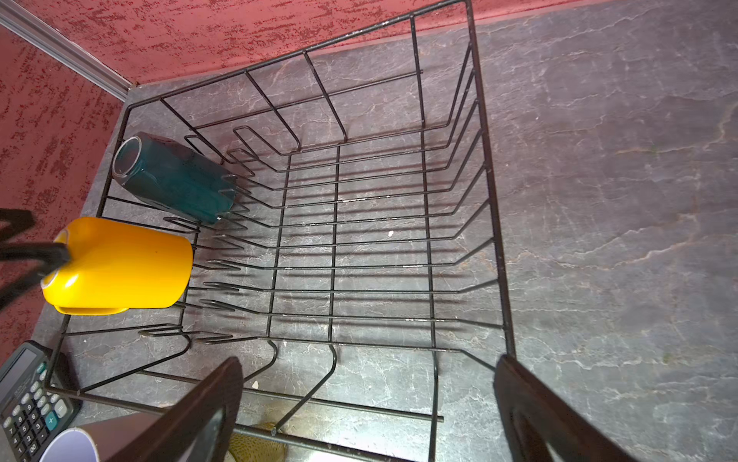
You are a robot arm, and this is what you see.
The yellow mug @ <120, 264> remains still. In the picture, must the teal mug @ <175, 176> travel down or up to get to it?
Down.

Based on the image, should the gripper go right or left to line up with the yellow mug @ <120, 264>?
Left.

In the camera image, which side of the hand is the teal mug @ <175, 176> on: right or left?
Left.

